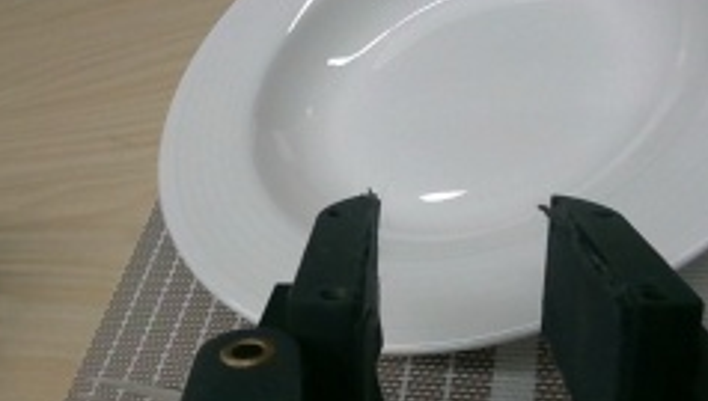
Need depth of the plate at (522,40) from the camera. Answer in a sentence.
From the look of it, the plate at (522,40) is 225 millimeters from the camera.
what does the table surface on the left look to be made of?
Light wood or wood-look laminate
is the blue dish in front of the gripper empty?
It's empty, but the dish is white, not blue.
How far is point (391,363) away from point (19,81)? Answer in a sentence.
Measured in 3D, the distance from point (391,363) to point (19,81) is 330 millimeters.
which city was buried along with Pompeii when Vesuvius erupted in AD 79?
Herculaneum was also buried in that eruption.
is point (391,363) more distant from the lens than point (19,81)
(Y/N)
N
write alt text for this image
Two dark gripper fingers reach toward a shiny dish resting partly on a woven mat.
